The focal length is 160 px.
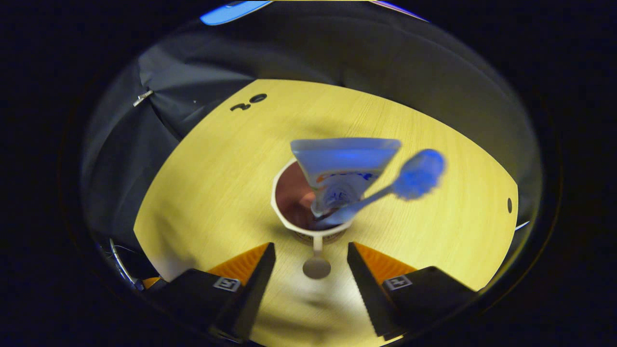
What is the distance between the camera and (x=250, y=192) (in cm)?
25.2

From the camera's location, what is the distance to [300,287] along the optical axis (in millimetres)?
171

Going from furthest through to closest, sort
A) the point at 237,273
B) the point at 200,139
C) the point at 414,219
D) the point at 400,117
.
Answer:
1. the point at 200,139
2. the point at 400,117
3. the point at 414,219
4. the point at 237,273

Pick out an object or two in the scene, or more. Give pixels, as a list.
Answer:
- blue toothbrush (418,174)
- toothpaste tube (344,166)
- cup (289,219)

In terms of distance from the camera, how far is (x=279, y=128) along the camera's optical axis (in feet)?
1.024

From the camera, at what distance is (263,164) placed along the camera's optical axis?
0.275 metres

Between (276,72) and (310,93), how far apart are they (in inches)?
6.68

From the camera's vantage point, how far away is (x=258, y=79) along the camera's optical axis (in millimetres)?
454

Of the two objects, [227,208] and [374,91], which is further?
[374,91]

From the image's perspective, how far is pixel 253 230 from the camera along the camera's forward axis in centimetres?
22.1

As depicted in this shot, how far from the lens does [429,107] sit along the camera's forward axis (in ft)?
0.803

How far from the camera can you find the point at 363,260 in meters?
0.101

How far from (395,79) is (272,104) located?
1.036 feet

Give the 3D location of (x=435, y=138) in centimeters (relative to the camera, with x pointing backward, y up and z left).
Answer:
(-25.2, 10.4, -28.9)

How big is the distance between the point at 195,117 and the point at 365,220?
2.628 ft

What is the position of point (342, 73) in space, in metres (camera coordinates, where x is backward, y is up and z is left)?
(-0.297, 0.298, -0.086)

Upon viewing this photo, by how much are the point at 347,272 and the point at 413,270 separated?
0.429 ft

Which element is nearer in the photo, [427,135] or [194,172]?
[427,135]
